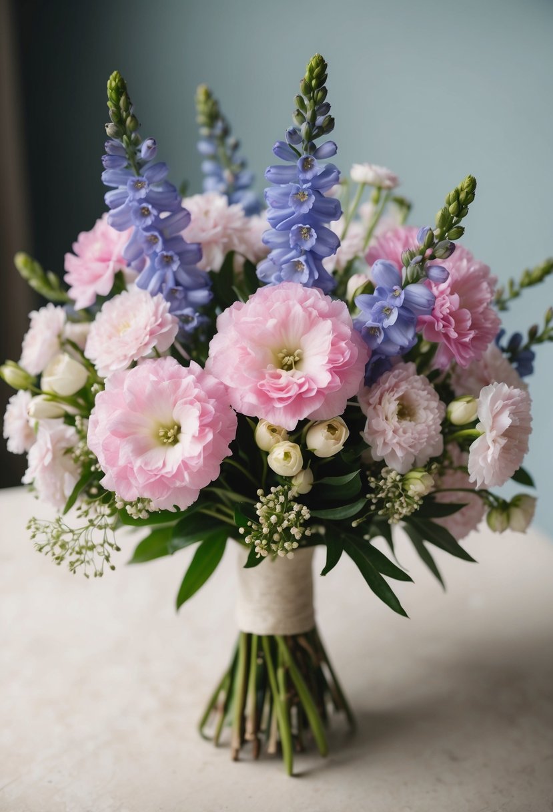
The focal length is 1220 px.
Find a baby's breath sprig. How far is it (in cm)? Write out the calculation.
Location: (277, 523)
Edge pixels: (263, 557), (291, 486)
Span in the image = √((291 − 263)² + (557 − 486)²) = 76 px
Actual span ≈ 3.7 cm
Depth = focal length × actual span ÷ span in the image = 1220 × 3.7 ÷ 76 = 59.4 cm
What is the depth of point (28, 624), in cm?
84.0
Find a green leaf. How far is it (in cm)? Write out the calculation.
Location: (202, 566)
Edge pixels: (177, 608), (225, 529)
Span in the image = √((225 − 177)² + (608 − 529)²) = 92 px
Actual span ≈ 5.1 cm
Depth = focal length × actual span ÷ span in the image = 1220 × 5.1 ÷ 92 = 67.6 cm
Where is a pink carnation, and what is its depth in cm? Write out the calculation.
Location: (289, 355)
Edge pixels: (211, 342), (363, 368)
Span in the image = √((363 − 211)² + (368 − 342)²) = 154 px
Actual span ≈ 7.3 cm
Depth = focal length × actual span ÷ span in the image = 1220 × 7.3 ÷ 154 = 57.8 cm
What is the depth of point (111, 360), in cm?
60.8
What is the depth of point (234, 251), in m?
0.663
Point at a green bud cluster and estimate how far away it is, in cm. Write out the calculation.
Location: (123, 117)
Edge pixels: (113, 71), (136, 173)
Span in the image = √((136 − 113)² + (173 − 71)²) = 105 px
Actual span ≈ 5.1 cm
Depth = focal length × actual span ÷ span in the image = 1220 × 5.1 ÷ 105 = 59.3 cm
